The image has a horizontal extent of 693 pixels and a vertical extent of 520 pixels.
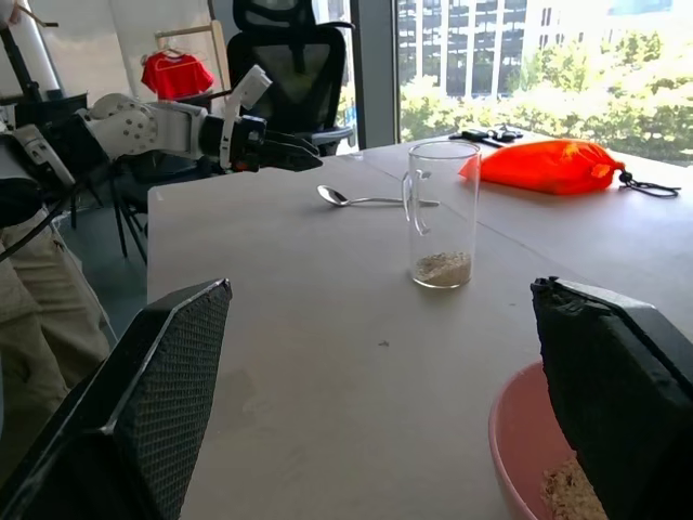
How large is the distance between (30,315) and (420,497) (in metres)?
0.802

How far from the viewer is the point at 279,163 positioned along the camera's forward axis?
20.07 inches

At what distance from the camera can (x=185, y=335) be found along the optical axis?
2.98 inches

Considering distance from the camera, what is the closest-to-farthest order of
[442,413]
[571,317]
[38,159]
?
[571,317], [442,413], [38,159]

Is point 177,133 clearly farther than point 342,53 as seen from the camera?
No

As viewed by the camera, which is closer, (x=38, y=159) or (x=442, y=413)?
(x=442, y=413)

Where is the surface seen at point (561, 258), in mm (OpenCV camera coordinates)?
(220, -14, 449)

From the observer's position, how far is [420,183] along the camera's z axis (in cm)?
39.3

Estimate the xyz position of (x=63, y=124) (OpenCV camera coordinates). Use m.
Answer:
(-0.296, -0.153, 0.430)

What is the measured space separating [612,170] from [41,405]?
100.8 cm

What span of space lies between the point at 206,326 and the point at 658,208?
0.623 m

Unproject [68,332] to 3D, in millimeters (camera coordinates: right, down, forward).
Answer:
(-568, 120, 853)

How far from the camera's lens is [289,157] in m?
0.508

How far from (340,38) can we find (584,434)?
4.084ft

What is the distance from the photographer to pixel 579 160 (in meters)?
0.576

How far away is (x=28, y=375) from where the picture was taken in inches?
29.36

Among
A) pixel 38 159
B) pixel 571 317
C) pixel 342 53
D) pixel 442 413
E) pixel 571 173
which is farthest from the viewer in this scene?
pixel 342 53

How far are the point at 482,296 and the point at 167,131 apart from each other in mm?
387

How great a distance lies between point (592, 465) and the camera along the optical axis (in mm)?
73

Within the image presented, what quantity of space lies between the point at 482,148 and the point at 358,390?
26.00 inches

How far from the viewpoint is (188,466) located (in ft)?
0.235

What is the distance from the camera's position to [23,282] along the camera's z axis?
76.3 centimetres

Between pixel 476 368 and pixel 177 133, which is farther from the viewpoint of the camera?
pixel 177 133
